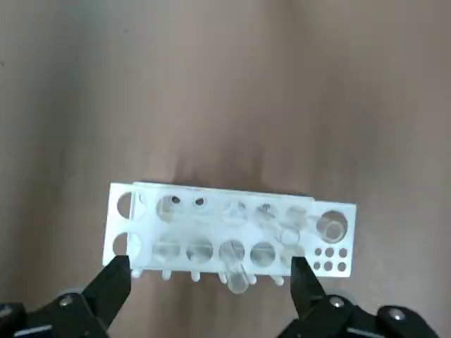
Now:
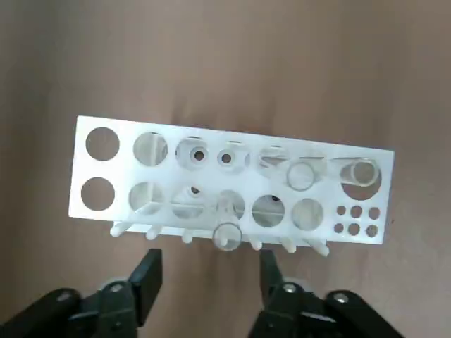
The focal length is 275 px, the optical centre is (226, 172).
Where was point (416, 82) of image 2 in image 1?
[373, 138]
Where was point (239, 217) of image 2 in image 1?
[240, 260]
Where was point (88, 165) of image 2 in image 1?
[119, 223]
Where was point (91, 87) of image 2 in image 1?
[106, 145]
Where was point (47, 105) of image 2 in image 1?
[67, 161]
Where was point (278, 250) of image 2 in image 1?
[267, 280]
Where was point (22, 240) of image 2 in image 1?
[40, 281]
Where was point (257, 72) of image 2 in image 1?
[247, 132]
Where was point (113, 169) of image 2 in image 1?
[140, 225]
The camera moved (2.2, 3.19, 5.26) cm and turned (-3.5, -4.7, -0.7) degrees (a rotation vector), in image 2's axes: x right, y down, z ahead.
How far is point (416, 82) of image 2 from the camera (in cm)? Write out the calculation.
Match in image 1: (373, 138)
Lens distortion: small
With the camera's turn undone = (373, 138) rotated by (3.5, 4.7, 0.7) degrees = (406, 121)
Shift in y = 121 - 82 = 39 px
Pixels from centre = 121 - 172 = -51 px
Depth = (focal length · move down - pixels from centre · move ahead) / shift = (275 · 3.19 - (-51) · 5.26) / 39 = (877.25 - (-268.26)) / 39 = 1145.51 / 39 = 29.4 cm
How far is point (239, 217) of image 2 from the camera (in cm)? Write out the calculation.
Match in image 1: (240, 260)
Lens distortion: small
With the camera's turn undone = (240, 260) rotated by (3.5, 4.7, 0.7) degrees = (261, 243)
Shift in y = 243 - 217 = 26 px
Pixels from centre = 243 - 172 = 71 px
Depth = (focal length · move down - pixels from centre · move ahead) / shift = (275 · 3.19 - 71 · 5.26) / 26 = (877.25 - 373.46) / 26 = 503.79 / 26 = 19.4 cm
